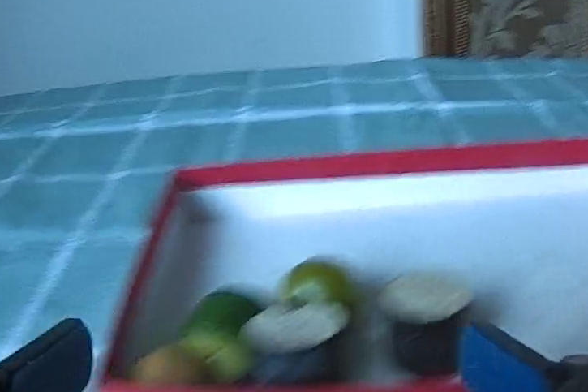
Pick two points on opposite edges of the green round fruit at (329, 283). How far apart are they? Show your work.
Physical size ≈ 3.2 cm
Edge pixels: (283, 278), (355, 286)
Size in the image = √((355 - 283)² + (286 - 278)²) = 72 px
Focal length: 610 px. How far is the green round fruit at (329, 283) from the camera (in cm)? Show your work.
Depth = focal length · physical size / size in the image = 610 · 3.2 / 72 = 27.1 cm
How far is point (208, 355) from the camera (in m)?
0.227
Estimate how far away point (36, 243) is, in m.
0.363
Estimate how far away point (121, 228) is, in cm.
37.5
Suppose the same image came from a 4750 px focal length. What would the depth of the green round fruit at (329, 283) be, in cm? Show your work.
Depth = focal length · physical size / size in the image = 4750 · 3.2 / 72 = 211.1 cm
